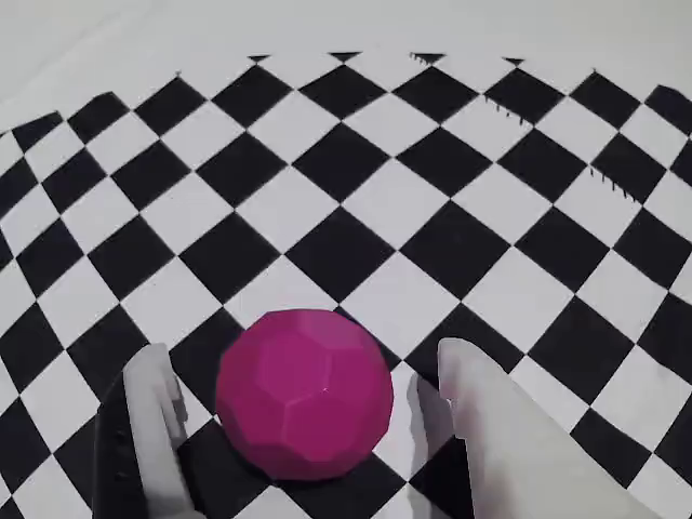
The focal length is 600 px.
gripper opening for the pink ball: 3 centimetres
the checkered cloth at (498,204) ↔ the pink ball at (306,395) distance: 8 centimetres
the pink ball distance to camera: 9 centimetres
